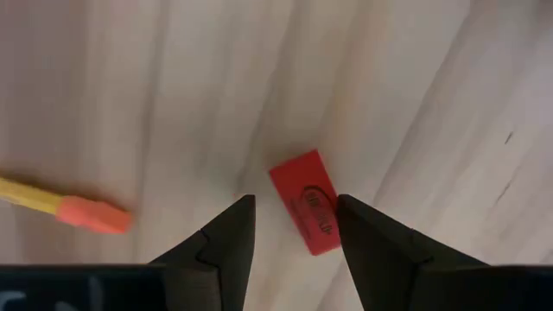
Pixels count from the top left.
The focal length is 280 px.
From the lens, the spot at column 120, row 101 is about 10.0 centimeters away.
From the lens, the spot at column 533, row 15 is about 9.7 centimeters away.
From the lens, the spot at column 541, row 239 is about 13.6 centimeters away.
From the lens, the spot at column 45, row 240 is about 12.0 centimeters away.
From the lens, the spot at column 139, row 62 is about 9.6 centimeters away.
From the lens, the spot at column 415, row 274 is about 6.0 centimeters away.
